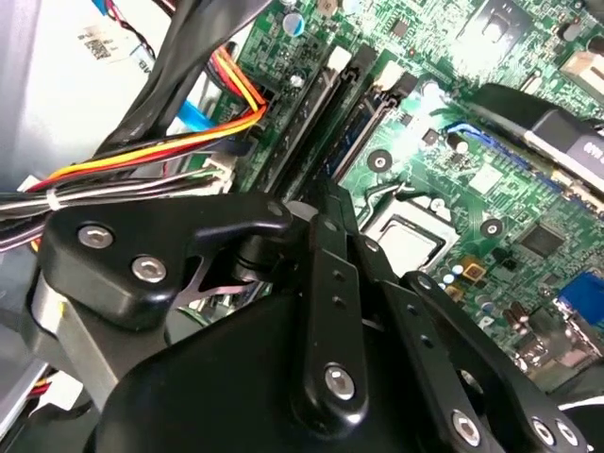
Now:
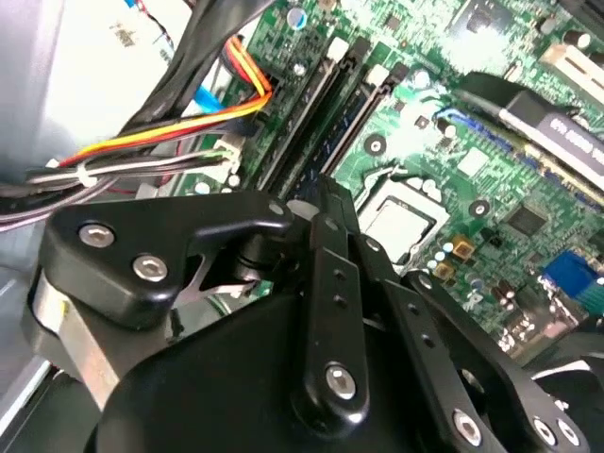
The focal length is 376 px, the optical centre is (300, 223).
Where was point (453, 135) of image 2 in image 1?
[465, 151]
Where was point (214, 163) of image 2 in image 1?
[204, 184]
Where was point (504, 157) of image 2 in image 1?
[519, 173]
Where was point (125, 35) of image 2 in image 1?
[98, 45]
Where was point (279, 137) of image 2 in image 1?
[276, 153]
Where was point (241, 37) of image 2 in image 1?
[232, 44]
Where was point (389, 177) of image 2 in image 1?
[394, 196]
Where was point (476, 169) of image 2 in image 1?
[488, 186]
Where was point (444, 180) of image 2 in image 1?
[455, 198]
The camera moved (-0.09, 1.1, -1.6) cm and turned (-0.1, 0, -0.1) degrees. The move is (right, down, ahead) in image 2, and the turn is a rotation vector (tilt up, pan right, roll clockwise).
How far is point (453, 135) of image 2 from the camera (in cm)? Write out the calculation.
In image 1: (465, 151)
Lens distortion: small
With the camera's turn undone = (465, 151) rotated by (0.1, 0, 0.1) degrees = (465, 151)
Parallax in y = 151 − 135 = 16 px
Pixels from centre = 151 − 223 = -72 px
Depth = (focal length × move down − pixels from centre × move ahead) ÷ parallax = (376 × 1.1 − (-72) × (-1.6)) ÷ 16 = (413.6 − 115.2) ÷ 16 = 298.4 ÷ 16 = 18.6 cm
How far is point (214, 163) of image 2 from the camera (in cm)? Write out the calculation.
In image 1: (204, 184)
Lens distortion: small
With the camera's turn undone = (204, 184) rotated by (0.1, 0, 0.1) degrees = (204, 183)
Parallax in y = 183 − 163 = 20 px
Pixels from centre = 183 − 223 = -40 px
Depth = (focal length × move down − pixels from centre × move ahead) ÷ parallax = (376 × 1.1 − (-40) × (-1.6)) ÷ 20 = (413.6 − 64) ÷ 20 = 349.6 ÷ 20 = 17.5 cm
